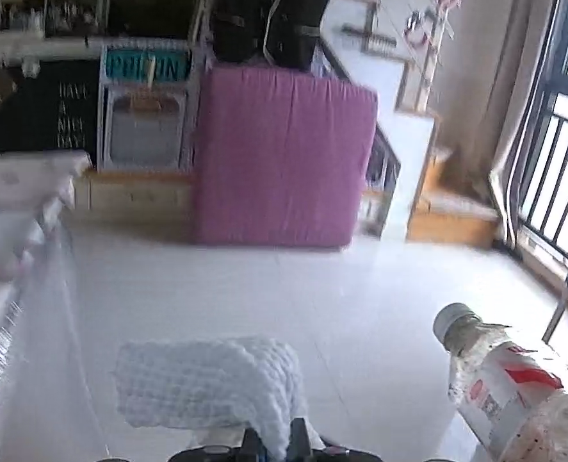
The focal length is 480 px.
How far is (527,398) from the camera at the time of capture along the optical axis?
0.208 m

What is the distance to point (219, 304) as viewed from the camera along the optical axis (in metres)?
1.673

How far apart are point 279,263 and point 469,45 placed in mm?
1754

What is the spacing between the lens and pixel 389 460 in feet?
3.711

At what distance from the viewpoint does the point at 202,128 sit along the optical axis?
1.861 metres

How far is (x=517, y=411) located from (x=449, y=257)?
2325mm

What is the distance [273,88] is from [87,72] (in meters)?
0.798

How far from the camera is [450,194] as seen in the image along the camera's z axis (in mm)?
2668

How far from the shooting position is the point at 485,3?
244.5 centimetres

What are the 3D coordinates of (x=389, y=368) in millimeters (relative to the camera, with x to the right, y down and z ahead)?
(349, 443, 1495)

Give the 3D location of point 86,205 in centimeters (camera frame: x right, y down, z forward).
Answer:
(-88.6, -14.0, 204.5)

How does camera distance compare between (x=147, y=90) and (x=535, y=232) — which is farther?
(x=535, y=232)

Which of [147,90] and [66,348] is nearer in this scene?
[66,348]

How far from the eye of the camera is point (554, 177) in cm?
245.6

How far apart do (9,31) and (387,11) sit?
64.95 inches

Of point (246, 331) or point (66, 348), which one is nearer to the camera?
point (66, 348)

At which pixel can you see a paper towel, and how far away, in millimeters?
[209, 386], 128 millimeters

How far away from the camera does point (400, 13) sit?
6.544 feet
